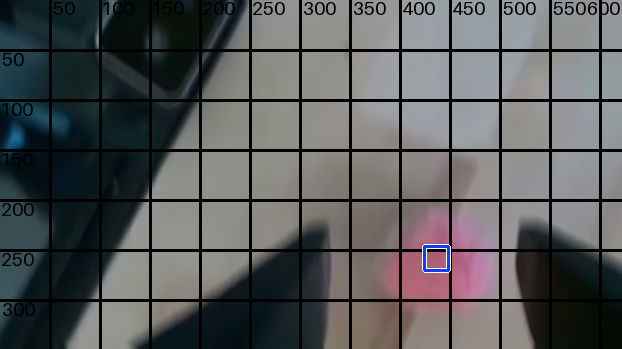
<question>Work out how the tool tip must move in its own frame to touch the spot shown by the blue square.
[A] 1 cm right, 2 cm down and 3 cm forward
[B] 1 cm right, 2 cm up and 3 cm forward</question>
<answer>[A]</answer>
